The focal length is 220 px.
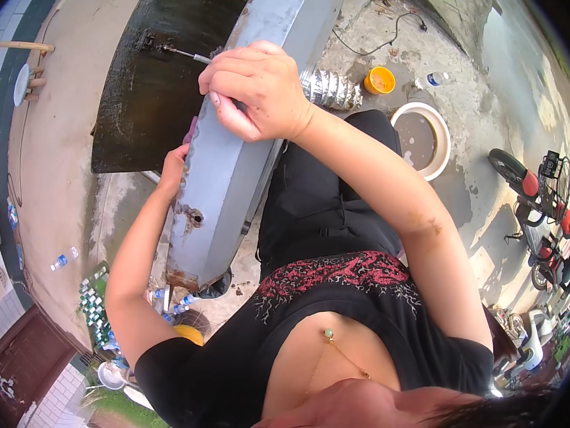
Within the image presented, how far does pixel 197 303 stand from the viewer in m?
1.38

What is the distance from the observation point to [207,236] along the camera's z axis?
0.830 feet

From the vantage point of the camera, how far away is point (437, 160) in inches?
34.89

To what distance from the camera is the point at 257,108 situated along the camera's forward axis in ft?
0.55

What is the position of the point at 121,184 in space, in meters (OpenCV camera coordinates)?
(-0.793, -0.148, 0.848)

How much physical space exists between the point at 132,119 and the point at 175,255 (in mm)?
339

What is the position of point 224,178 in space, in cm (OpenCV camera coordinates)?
(-6.5, -3.8, 22.6)

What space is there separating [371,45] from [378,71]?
20.2 centimetres

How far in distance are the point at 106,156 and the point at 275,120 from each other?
16.51 inches

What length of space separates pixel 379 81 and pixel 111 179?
55.10 inches

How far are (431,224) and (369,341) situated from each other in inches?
5.75

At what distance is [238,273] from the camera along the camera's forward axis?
1221mm

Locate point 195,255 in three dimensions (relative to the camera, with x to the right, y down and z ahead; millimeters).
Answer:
(-114, 53, 263)

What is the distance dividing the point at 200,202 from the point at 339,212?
0.31 metres

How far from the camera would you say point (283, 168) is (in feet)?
1.62

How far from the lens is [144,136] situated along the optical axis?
40.5cm

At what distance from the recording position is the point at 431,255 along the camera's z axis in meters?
0.21

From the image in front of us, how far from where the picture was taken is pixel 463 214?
1.01 metres

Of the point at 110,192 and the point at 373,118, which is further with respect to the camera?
the point at 110,192
